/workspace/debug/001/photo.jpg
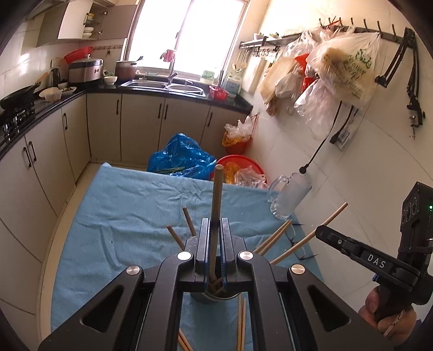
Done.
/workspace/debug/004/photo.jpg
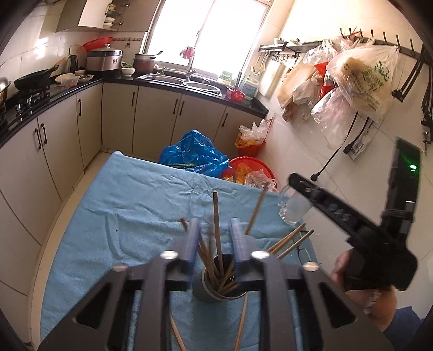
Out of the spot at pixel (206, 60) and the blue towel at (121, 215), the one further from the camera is the spot at pixel (206, 60).
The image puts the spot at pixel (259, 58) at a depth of 1315 millimeters.
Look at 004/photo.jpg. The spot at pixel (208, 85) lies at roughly 1435 millimeters from the camera.
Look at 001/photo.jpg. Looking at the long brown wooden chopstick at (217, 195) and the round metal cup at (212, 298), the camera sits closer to the long brown wooden chopstick.
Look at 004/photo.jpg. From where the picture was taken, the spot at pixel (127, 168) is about 454 millimeters away.
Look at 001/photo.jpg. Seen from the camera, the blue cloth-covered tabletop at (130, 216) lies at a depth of 373 millimeters.
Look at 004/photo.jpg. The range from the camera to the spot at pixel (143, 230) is 336 millimeters.
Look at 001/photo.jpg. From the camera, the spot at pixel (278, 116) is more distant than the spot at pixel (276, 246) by 486 millimeters.
